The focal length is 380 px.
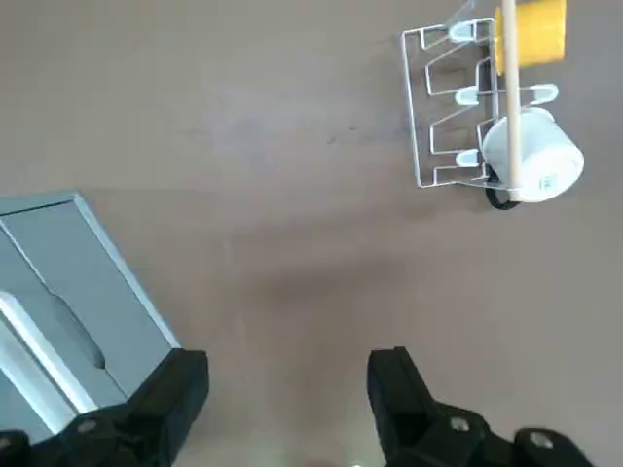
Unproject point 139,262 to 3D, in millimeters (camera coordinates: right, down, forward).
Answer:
(-278, 39, 596)

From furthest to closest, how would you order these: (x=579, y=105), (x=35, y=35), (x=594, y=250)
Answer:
(x=594, y=250)
(x=579, y=105)
(x=35, y=35)

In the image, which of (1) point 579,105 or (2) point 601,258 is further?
(2) point 601,258

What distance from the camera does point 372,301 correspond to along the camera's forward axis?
62.7cm

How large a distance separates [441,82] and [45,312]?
594 millimetres

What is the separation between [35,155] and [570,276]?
87.4 centimetres

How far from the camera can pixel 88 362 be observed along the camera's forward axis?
0.43m

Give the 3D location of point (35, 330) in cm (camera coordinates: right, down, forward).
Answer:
(-25.9, 8.6, 34.6)

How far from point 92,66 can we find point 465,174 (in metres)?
0.57

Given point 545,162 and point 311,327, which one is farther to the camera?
point 311,327

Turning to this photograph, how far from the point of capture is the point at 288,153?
57.1 cm

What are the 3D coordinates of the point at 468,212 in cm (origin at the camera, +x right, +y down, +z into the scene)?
(24.7, -4.0, 60.2)

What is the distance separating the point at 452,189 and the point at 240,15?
40.5 centimetres

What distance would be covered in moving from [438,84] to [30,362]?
60.5 centimetres

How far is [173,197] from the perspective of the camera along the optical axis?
577 millimetres

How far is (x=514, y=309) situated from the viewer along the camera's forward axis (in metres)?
0.64

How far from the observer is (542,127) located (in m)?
0.45

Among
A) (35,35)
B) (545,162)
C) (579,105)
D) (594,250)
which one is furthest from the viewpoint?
(594,250)

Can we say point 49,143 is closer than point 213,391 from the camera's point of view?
Yes

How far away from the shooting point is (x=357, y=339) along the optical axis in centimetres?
64.1

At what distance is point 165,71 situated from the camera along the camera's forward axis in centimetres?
53.9

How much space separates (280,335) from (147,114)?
1.321 ft

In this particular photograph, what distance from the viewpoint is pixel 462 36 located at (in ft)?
1.31
